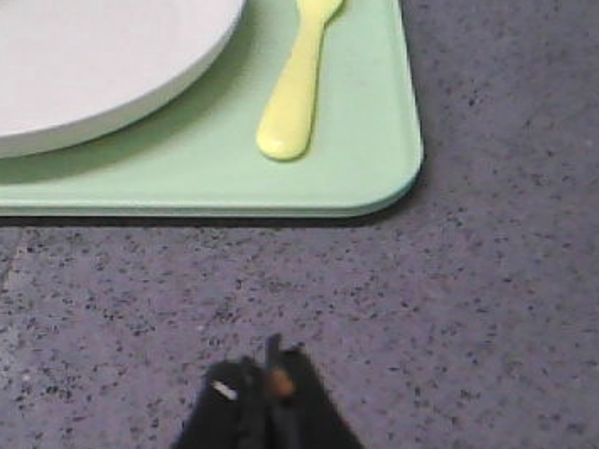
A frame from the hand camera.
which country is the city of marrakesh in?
morocco

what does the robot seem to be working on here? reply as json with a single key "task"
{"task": "setting or clearing a tray with a plate and a utensil"}

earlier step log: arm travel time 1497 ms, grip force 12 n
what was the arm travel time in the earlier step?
1497 ms

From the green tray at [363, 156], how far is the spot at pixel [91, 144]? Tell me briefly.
The green tray at [363, 156] and the spot at pixel [91, 144] are 117 millimetres apart.

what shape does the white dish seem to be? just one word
round

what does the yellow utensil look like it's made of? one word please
plastic

